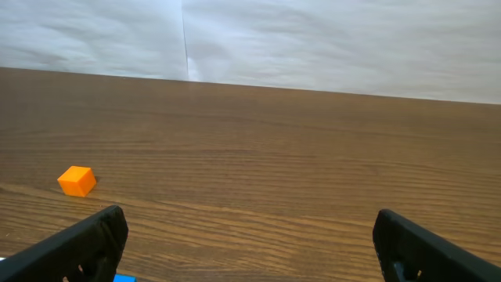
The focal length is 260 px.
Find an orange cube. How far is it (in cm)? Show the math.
Pixel: (77, 179)
Edge pixels: (65, 193), (90, 168)
Size in the image = √((90 - 65)² + (193 - 168)²) = 35 px
True size ≈ 4.2 cm
Depth = focal length · true size / size in the image = 260 · 4.2 / 35 = 31.2 cm
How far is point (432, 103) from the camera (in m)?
0.580
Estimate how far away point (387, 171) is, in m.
0.379
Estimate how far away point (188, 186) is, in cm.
34.2
